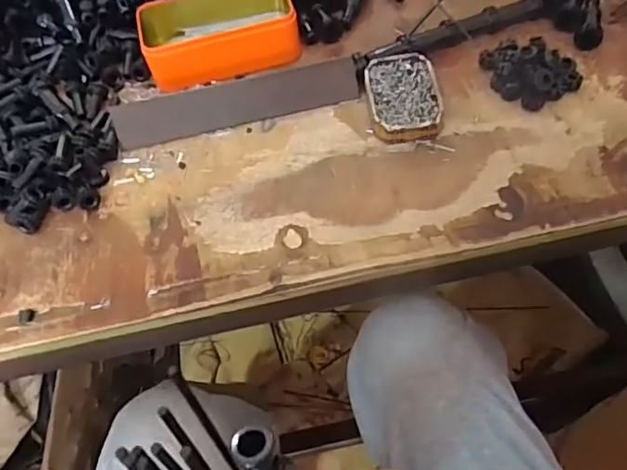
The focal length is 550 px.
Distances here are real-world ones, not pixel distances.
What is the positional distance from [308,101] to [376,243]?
161mm

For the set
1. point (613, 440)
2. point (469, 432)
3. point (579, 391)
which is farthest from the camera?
point (579, 391)

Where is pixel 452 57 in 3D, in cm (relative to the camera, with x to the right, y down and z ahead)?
(13.1, -16.7, 51.8)

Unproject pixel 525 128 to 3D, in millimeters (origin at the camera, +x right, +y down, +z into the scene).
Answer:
(180, -91, 463)

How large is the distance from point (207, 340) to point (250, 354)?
0.096 meters

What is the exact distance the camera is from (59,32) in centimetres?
54.8

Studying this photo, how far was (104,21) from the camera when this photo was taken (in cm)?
56.3

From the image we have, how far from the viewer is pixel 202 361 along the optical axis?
110.6 cm

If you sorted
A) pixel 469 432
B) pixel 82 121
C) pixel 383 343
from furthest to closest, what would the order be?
pixel 82 121, pixel 383 343, pixel 469 432

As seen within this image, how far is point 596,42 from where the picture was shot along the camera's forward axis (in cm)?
49.7

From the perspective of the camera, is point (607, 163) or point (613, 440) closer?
point (607, 163)

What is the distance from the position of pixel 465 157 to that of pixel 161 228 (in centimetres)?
25.5

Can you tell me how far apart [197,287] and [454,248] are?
19.5 cm

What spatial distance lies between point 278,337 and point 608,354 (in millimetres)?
663

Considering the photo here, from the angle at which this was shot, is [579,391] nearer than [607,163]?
No

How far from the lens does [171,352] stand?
1.157 m

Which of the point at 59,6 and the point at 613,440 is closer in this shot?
the point at 59,6

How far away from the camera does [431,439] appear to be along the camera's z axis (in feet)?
1.376

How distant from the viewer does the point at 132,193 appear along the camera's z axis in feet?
1.549

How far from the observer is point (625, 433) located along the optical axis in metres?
0.666

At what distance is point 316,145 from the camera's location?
0.479 meters

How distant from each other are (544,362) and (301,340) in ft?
1.565

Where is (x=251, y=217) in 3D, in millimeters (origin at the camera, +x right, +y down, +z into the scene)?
(-50, -14, 450)
